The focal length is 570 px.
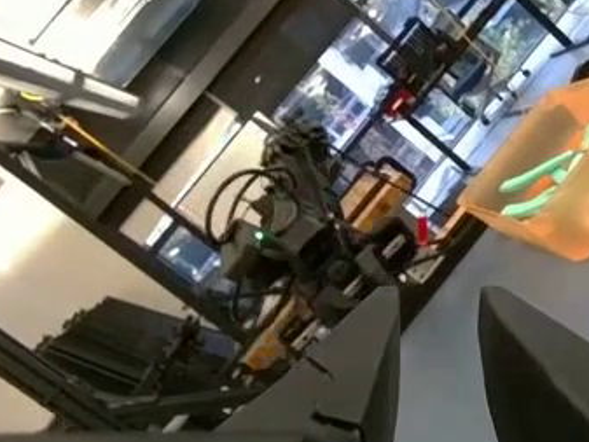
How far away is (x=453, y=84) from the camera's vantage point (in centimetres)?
411.8

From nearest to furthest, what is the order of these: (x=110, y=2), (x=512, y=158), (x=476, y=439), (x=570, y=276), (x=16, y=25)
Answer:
1. (x=476, y=439)
2. (x=570, y=276)
3. (x=512, y=158)
4. (x=16, y=25)
5. (x=110, y=2)

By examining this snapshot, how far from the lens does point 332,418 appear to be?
60mm

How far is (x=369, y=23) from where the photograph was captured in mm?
4101

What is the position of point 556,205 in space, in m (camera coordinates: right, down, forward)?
(0.215, -0.013, 0.441)

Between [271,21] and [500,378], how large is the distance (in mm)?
4297

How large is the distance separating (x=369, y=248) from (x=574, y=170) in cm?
23.6

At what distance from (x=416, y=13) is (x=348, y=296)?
3929 millimetres

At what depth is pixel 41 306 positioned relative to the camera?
322.0cm

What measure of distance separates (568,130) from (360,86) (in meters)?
3.59

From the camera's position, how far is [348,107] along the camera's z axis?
4159 mm

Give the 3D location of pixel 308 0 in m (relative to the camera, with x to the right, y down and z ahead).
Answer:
(0.111, -1.567, 4.117)

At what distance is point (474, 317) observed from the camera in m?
0.55

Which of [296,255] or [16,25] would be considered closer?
[296,255]

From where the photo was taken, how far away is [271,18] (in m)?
4.13

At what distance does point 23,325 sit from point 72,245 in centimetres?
46.7

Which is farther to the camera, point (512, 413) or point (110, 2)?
point (110, 2)

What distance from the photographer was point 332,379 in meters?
0.07

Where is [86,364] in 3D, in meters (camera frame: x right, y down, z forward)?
(-0.415, 0.293, 1.252)

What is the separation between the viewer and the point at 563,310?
419 mm

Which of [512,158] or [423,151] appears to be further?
[423,151]

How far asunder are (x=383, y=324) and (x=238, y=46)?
4.25m

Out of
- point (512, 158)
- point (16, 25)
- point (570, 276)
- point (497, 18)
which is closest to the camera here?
point (570, 276)
